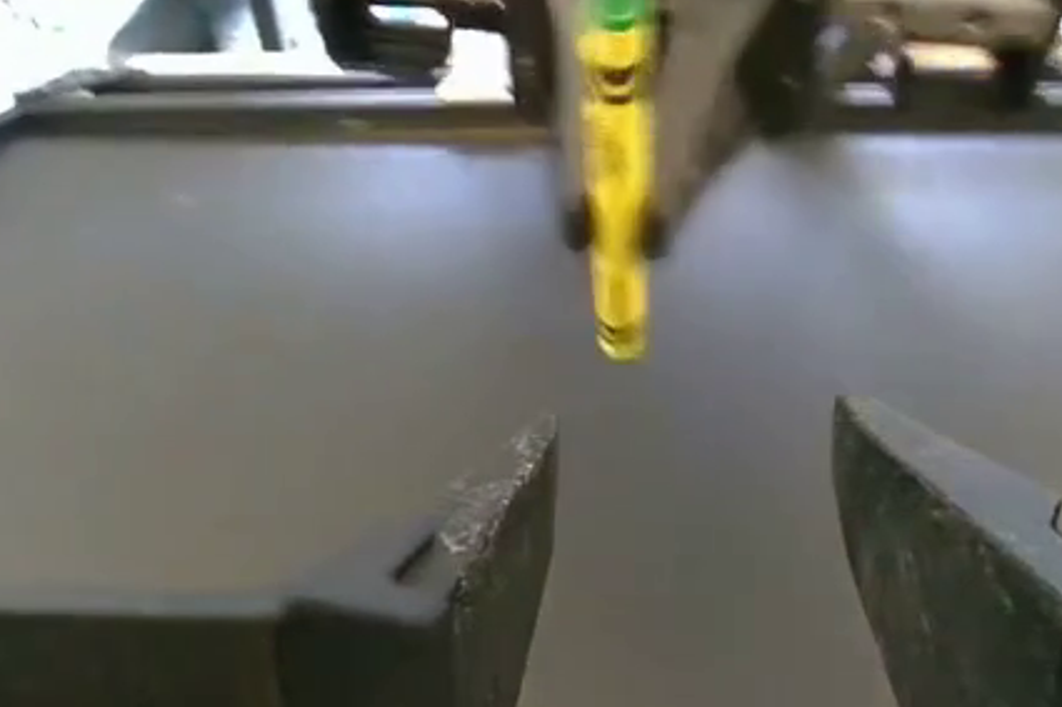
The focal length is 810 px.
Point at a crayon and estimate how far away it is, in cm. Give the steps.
Position in the image: (618, 163)
Opposite edges: (584, 140), (654, 141)
Size in the image = sqrt((654 - 584)^2 + (141 - 140)^2) = 70 px
Actual size ≈ 1.1 cm
Depth = focal length * actual size / size in the image = 810 * 1.1 / 70 = 12.7 cm
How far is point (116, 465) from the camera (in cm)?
25.8
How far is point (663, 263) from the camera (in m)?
0.349
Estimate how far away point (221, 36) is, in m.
2.180
